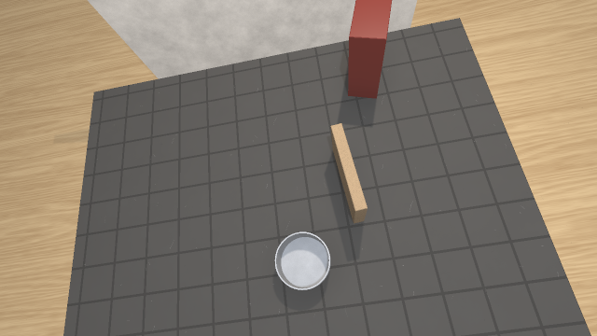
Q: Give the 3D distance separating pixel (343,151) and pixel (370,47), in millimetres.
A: 153mm
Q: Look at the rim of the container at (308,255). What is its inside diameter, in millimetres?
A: 75mm
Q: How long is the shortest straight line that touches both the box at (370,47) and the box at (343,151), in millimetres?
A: 103mm
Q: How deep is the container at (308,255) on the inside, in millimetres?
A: 33mm
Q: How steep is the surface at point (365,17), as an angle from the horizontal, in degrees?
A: 0°
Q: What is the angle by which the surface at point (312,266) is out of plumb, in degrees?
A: 90°
